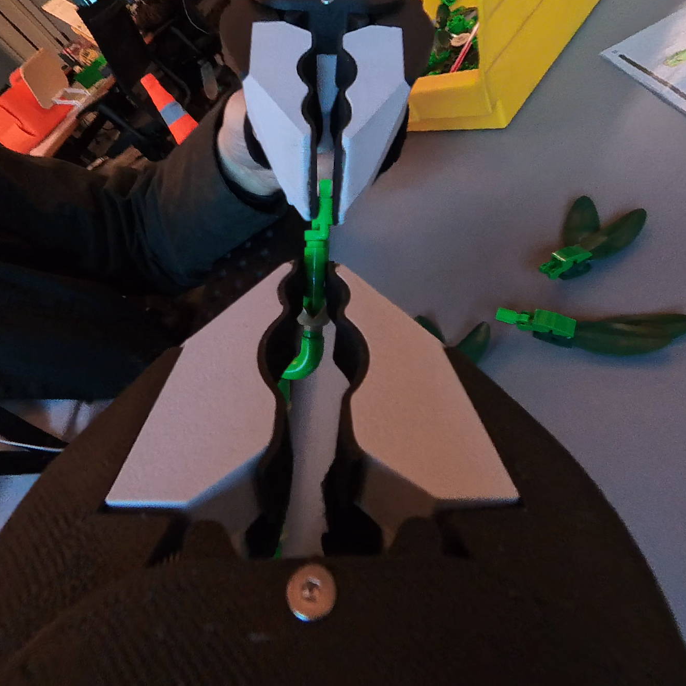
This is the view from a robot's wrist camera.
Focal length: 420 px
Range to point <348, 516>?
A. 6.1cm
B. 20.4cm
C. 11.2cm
B
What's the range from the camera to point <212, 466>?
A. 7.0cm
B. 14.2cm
A
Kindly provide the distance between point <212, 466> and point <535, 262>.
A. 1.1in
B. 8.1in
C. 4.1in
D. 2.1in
B
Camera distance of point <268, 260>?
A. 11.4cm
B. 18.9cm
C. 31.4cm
C
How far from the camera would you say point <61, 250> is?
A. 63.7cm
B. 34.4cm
B
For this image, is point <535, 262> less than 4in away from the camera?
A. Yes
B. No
B
